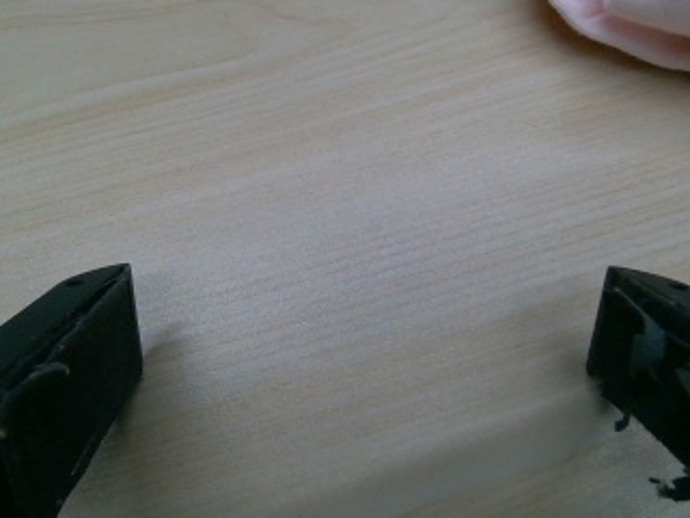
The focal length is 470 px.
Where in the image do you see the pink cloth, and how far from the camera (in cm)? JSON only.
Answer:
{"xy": [684, 37], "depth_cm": 13.7}

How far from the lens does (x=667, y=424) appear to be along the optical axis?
0.073 meters

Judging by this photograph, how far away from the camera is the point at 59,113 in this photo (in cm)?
12.6

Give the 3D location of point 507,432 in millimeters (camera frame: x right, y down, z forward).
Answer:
(32, 34, 93)

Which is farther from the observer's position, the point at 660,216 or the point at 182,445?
the point at 660,216

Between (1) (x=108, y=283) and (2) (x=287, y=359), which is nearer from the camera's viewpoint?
(1) (x=108, y=283)

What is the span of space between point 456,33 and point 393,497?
0.128 meters

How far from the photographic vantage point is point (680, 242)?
113 mm

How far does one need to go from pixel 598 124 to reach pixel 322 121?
0.244 feet

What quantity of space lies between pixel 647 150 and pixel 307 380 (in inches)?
4.17

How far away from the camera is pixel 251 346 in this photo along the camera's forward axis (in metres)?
0.100

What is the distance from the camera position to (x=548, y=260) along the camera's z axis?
4.34 inches

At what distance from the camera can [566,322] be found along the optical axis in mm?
104

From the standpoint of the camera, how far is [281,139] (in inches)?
4.87

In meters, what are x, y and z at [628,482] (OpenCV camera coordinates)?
(0.053, 0.042, 0.090)

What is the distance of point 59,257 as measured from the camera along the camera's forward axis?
10.6cm

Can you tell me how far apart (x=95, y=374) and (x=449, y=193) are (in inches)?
3.43

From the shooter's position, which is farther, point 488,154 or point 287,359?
point 488,154
